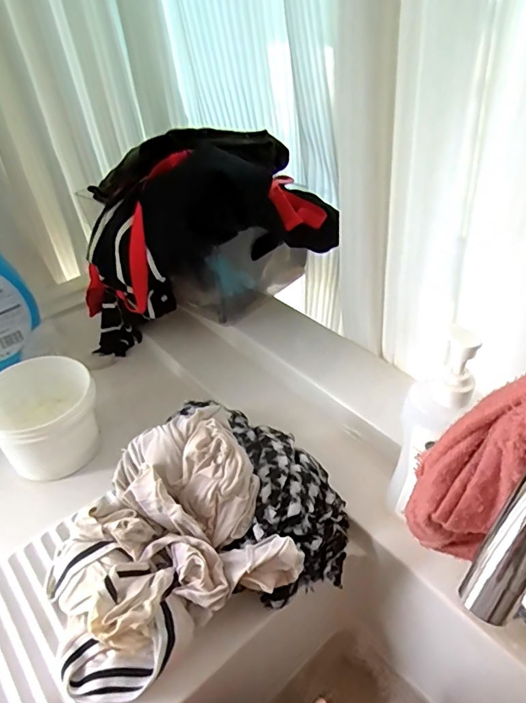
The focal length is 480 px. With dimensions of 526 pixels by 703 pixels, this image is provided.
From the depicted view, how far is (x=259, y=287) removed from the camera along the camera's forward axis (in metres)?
0.708

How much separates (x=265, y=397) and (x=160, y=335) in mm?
202

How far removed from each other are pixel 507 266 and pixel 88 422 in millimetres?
456

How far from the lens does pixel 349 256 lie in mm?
546

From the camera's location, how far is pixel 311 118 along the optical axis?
609 mm

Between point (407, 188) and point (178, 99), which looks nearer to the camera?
point (407, 188)

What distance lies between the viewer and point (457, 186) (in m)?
0.414

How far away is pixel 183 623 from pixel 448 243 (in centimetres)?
41.8

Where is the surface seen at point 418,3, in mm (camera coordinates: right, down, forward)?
(118, -265, 364)

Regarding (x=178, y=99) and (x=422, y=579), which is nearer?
(x=422, y=579)

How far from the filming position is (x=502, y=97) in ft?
1.153

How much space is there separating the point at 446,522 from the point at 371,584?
0.892 ft

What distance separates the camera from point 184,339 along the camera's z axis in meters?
0.714

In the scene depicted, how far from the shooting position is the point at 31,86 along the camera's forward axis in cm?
65.0

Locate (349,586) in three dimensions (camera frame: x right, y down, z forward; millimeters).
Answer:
(91, 247, 506)

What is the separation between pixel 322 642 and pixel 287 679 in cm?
5.3

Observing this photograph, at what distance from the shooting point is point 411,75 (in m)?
0.395

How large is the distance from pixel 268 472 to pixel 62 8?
2.317 feet

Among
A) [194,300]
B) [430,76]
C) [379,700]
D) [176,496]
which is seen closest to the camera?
[430,76]

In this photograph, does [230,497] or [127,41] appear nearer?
[230,497]

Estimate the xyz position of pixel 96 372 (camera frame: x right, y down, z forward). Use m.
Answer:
(-0.243, 0.030, 0.699)

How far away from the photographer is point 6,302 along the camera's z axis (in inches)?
26.19

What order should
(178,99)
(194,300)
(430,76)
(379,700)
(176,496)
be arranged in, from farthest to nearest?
(178,99), (194,300), (379,700), (176,496), (430,76)
